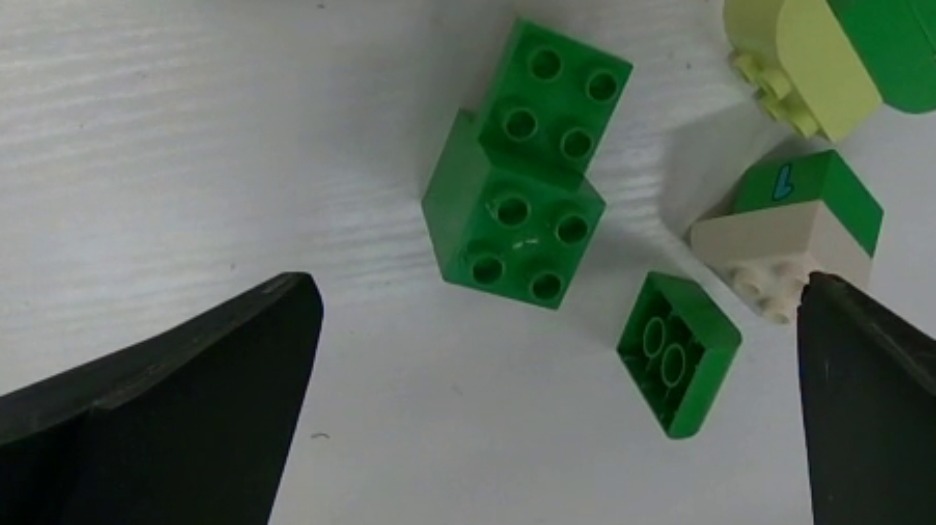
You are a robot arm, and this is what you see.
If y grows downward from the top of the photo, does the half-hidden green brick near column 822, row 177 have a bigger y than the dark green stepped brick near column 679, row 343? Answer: no
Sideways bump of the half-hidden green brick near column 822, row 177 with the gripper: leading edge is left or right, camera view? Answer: right
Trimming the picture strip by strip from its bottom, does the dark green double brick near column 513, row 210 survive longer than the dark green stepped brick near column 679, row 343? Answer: yes
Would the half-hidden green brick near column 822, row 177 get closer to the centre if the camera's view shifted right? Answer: yes
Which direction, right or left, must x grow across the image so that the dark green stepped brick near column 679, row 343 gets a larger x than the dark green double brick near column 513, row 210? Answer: right
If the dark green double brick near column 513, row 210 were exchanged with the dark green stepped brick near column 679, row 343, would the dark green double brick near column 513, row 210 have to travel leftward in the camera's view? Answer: no
